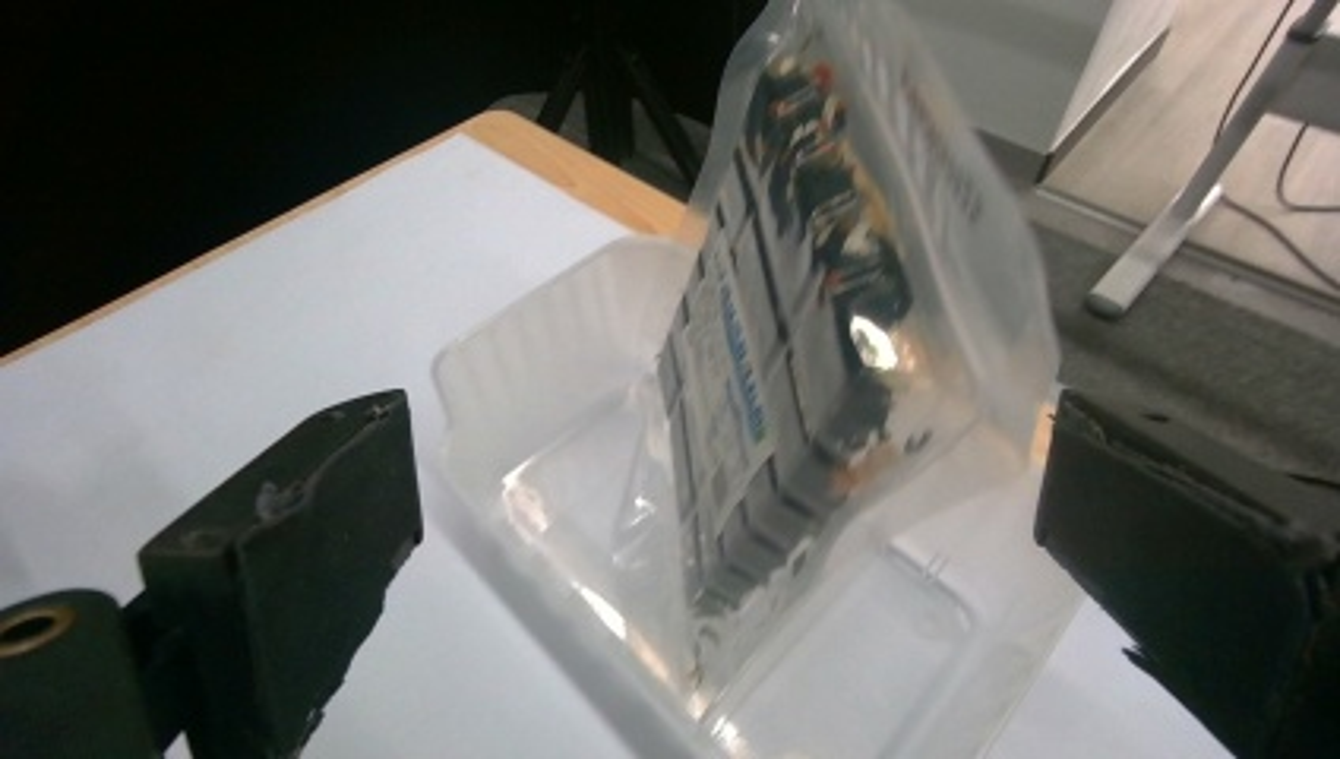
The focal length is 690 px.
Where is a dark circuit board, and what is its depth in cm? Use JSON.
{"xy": [820, 317], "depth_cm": 17.1}
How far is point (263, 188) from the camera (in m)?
1.26
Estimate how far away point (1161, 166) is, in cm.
156.8
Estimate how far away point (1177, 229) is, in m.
1.35
